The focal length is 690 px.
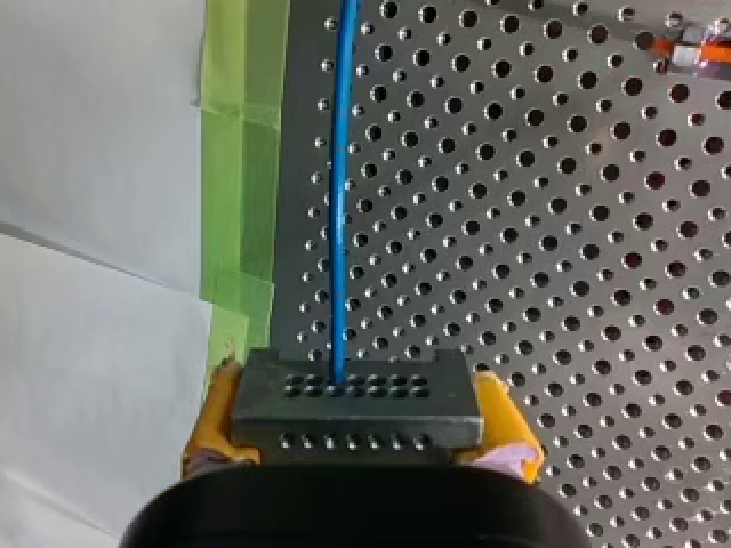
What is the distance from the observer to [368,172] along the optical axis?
1.241 feet

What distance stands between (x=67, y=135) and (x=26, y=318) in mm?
152

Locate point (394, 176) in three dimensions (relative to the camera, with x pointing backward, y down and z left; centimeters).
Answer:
(-37.1, -5.2, -1.5)

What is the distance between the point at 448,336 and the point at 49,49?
300 mm

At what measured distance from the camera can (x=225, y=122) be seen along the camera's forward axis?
39.4 centimetres

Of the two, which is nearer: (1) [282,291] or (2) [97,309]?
(1) [282,291]

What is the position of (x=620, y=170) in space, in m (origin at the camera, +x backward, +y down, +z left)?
(-0.334, -0.049, -0.121)

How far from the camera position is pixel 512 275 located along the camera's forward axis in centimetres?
36.7

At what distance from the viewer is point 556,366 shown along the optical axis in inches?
14.73

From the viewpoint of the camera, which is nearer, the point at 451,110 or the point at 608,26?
the point at 608,26

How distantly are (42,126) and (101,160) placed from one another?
5.0cm

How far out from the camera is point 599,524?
0.40 m

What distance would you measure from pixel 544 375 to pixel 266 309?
170 mm

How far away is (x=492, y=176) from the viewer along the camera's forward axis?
35.4 centimetres

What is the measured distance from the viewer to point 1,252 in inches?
19.18

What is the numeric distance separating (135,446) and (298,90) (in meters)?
0.30

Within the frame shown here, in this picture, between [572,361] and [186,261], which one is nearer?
[572,361]

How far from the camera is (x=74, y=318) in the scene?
1.601 feet

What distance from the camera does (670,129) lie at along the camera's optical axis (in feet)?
1.06

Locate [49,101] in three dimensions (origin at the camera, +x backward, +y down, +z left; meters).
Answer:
(-0.437, -0.109, 0.201)

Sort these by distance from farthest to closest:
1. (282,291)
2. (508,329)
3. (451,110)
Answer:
(282,291) > (508,329) > (451,110)

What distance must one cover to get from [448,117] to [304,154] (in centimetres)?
8.3

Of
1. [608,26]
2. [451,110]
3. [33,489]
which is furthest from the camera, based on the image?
[33,489]
